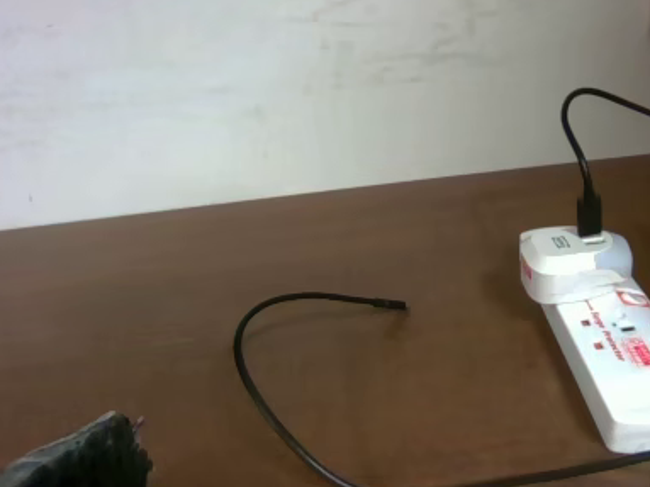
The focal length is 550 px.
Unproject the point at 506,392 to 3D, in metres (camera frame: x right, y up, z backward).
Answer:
(0.111, -0.091, -0.322)

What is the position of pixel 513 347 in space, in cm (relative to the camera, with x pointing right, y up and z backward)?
(12.7, -7.0, -35.7)

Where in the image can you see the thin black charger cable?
(263,408)

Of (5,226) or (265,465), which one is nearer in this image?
(265,465)

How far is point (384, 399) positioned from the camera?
0.34 m

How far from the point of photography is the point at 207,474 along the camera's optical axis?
315mm

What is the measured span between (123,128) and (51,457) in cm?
58.3

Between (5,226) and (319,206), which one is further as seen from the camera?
(5,226)

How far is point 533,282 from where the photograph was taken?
35.2cm

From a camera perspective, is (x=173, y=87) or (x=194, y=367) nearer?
(x=194, y=367)

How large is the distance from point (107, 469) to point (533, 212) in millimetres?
490

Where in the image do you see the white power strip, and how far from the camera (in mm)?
(635, 362), 288 mm

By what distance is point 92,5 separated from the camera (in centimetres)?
56.1

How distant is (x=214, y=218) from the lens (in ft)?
2.03

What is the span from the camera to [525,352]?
350 mm

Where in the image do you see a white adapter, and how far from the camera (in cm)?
(572, 260), 33.7 cm

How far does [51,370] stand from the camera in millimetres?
427

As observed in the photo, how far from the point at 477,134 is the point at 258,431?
406 mm

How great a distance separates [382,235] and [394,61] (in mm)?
185

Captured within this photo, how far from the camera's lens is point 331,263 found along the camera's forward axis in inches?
19.41
